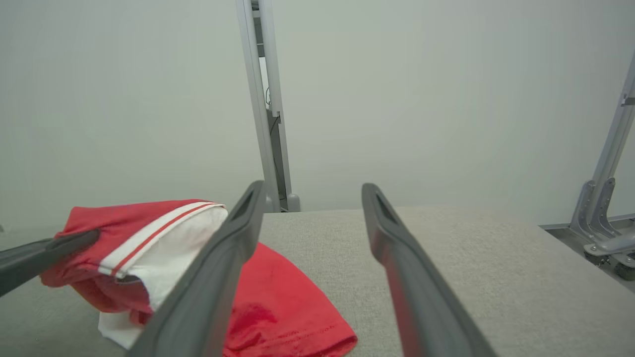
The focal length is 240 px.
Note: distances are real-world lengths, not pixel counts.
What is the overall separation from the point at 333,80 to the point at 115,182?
0.750 metres

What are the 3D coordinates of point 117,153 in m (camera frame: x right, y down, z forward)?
(-0.614, -0.132, 0.728)

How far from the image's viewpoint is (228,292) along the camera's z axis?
0.232ft

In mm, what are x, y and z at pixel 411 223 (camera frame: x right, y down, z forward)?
(145, 42, 379)

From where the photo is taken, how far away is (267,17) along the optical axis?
1.960 feet

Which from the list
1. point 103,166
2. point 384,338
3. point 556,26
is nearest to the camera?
point 384,338

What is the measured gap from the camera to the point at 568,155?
72.0 centimetres

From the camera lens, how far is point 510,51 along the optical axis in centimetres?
61.3

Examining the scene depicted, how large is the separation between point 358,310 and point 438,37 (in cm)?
68.7

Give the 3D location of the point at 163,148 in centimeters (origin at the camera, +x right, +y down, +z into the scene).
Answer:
(-46.2, -14.6, 72.0)

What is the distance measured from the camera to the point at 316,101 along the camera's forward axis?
2.211 ft

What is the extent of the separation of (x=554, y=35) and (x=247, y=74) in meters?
0.808

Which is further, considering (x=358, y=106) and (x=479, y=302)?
(x=358, y=106)

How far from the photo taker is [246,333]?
0.194 m

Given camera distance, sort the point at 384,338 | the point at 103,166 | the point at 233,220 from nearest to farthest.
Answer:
the point at 233,220, the point at 384,338, the point at 103,166

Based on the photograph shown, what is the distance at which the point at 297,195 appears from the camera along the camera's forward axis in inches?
31.12

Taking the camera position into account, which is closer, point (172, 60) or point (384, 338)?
point (384, 338)

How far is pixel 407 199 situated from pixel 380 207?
745 millimetres

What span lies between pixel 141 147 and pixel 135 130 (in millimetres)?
50

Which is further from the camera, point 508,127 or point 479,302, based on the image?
point 508,127

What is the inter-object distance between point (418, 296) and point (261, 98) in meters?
0.706

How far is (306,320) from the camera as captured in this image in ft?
0.674

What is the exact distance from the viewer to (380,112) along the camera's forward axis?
26.86 inches
